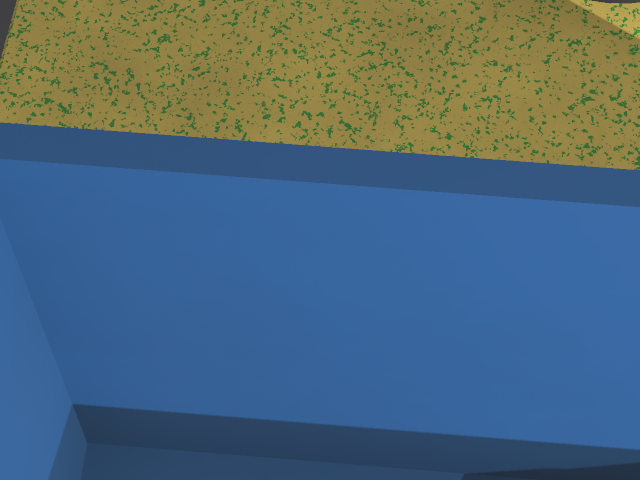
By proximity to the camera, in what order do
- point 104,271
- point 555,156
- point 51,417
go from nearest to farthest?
point 104,271
point 51,417
point 555,156

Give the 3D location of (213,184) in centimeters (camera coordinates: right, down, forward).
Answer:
(-2.9, -1.5, 37.4)

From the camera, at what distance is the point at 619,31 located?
0.67m

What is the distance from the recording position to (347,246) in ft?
1.31

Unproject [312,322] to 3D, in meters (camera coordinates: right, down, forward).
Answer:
(-0.002, 0.027, 0.445)

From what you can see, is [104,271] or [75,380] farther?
[75,380]

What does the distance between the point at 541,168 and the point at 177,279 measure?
0.12 meters

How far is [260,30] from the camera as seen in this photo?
668 millimetres

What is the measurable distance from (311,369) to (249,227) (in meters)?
0.10

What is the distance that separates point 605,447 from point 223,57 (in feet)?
0.88

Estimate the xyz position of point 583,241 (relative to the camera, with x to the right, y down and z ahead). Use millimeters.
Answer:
(74, 0, 385)

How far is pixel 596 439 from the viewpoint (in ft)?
1.68

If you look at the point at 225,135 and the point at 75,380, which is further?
the point at 225,135

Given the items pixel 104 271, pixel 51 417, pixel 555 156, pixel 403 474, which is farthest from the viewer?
pixel 555 156

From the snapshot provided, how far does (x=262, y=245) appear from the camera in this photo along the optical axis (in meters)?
0.40

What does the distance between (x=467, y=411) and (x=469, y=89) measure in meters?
0.20

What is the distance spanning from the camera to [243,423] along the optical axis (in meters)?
0.53

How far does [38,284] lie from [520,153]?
0.901 feet

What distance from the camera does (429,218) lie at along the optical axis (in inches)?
15.00

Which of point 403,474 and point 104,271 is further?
point 403,474

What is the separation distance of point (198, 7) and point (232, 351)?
257 mm

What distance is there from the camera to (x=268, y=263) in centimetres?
41.2

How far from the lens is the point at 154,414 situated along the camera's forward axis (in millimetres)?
528
